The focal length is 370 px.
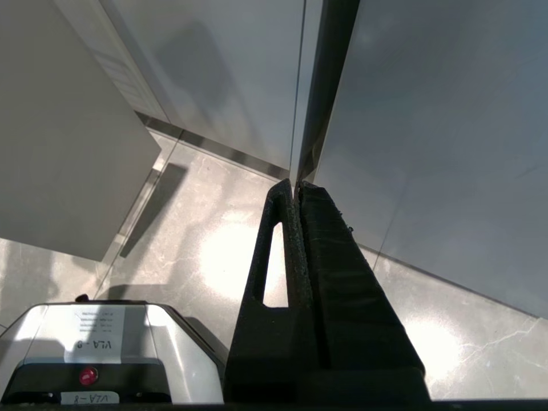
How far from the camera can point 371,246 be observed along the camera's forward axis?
0.819 meters

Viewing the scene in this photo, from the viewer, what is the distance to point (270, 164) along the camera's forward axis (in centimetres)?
91.3

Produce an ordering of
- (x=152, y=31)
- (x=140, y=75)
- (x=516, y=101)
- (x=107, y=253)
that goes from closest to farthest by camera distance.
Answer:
(x=516, y=101) → (x=152, y=31) → (x=140, y=75) → (x=107, y=253)

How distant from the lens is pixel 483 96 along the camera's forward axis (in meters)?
0.287

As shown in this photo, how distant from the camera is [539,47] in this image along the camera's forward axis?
0.232 m

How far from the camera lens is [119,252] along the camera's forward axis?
870mm

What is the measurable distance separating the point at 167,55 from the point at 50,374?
579 millimetres

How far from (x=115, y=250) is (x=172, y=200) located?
0.181 meters

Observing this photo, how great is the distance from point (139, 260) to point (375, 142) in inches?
25.91

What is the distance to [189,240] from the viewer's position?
87.3 centimetres

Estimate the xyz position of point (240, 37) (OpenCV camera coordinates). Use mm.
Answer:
(-44, -217, 474)

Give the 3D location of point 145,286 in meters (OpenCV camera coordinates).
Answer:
(-0.298, 0.189, 0.851)

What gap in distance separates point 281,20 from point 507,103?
0.254 metres

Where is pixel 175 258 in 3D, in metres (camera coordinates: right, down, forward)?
(-0.231, 0.124, 0.865)

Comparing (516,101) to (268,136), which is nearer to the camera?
(516,101)

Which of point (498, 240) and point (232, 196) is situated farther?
point (232, 196)

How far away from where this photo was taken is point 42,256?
874mm

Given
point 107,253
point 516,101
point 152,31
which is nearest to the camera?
point 516,101

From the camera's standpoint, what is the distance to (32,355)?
63.4 centimetres

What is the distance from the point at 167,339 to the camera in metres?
0.623

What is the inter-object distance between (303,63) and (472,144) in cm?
23.2

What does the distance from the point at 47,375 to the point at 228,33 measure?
63.8 centimetres
